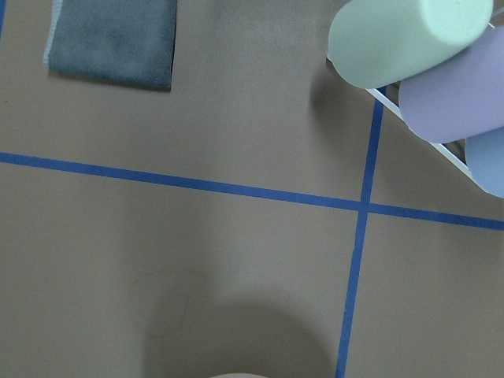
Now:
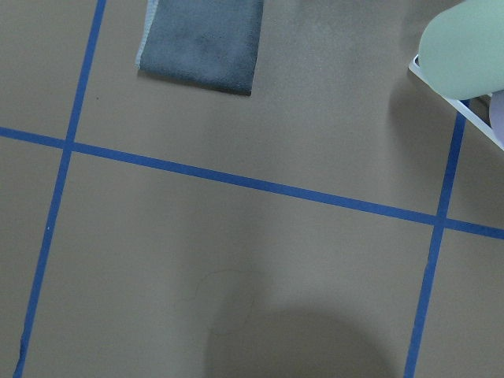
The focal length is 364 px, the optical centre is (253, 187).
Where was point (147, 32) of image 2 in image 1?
[54, 29]
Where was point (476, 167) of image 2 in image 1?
[395, 152]
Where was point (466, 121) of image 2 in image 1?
[384, 108]
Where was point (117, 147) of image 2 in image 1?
[33, 153]
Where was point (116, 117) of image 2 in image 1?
[28, 121]
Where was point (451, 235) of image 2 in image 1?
[375, 219]
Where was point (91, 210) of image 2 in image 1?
[10, 221]
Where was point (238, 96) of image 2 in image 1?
[157, 93]
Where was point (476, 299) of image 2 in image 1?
[401, 278]
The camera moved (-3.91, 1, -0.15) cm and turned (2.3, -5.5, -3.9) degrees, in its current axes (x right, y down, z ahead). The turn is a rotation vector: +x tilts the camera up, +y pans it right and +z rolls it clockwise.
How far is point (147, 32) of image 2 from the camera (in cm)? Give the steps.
In image 1: (54, 29)
Lens distortion: small
Without the rotation = (54, 29) rotated by (-2.3, 5.5, 3.9) degrees = (110, 41)
Shift in x = 110 - 147 = -37 px
Pixels from centre = 110 - 253 = -143 px
Depth = (focal length * move right - pixels from centre * move ahead) / shift = (364 * (-3.91) - (-143) * (-0.15)) / (-37) = (-1423.24 - 21.45) / (-37) = -1444.69 / (-37) = 39.0 cm
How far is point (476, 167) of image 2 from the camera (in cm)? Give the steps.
In image 1: (395, 152)
Lens distortion: small
Without the rotation = (395, 152) rotated by (-2.3, 5.5, 3.9) degrees = (438, 177)
Shift in x = 438 - 476 = -38 px
Pixels from centre = 438 - 253 = 185 px
Depth = (focal length * move right - pixels from centre * move ahead) / shift = (364 * (-3.91) - 185 * (-0.15)) / (-38) = (-1423.24 - (-27.75)) / (-38) = -1395.49 / (-38) = 36.7 cm
